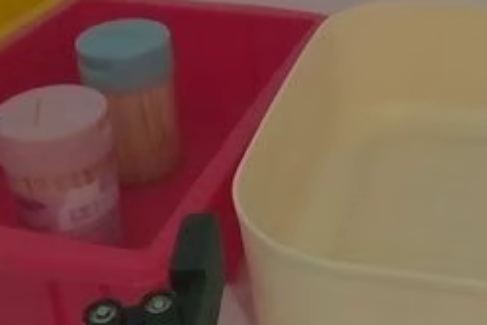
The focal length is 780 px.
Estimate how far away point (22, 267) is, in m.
0.28
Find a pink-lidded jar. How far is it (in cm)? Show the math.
Position in the image: (53, 130)
Endpoints: (6, 174), (115, 159)
Apparent size = sqrt((115 - 6)**2 + (174 - 159)**2) = 110 px
Actual size ~ 4.6 cm
Distance = focal length * actual size / apparent size = 780 * 4.6 / 110 = 32.6 cm
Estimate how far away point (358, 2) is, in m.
0.55
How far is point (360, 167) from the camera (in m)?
0.45
